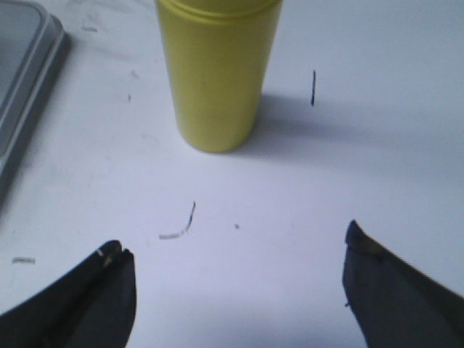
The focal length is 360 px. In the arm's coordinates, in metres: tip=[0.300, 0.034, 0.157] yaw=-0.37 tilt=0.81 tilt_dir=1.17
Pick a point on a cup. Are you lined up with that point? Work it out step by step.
Cup: at (216, 40)
Spot straight below the gripper: (232, 302)
Gap right in the image ~ -0.007 m
Gap up in the image ~ 0.102 m
Image right, in the arm's axes = (cos(yaw), sin(yaw)) = (cos(-0.37), sin(-0.37)) = (0.932, -0.362)
Image up, in the arm's axes = (-sin(yaw), cos(yaw)) = (0.362, 0.932)
Move = gap right * image right + gap up * image up = -0.007 * (0.932, -0.362) + 0.102 * (0.362, 0.932) = (0.030, 0.098) m
Target = tip + move = (0.300, 0.034) + (0.030, 0.098) = (0.330, 0.132) m
Length of the move = sqrt(0.030**2 + 0.098**2) = 0.102 m
Lined up (within 0.02 m)? 0.102 >= 0.02, so no
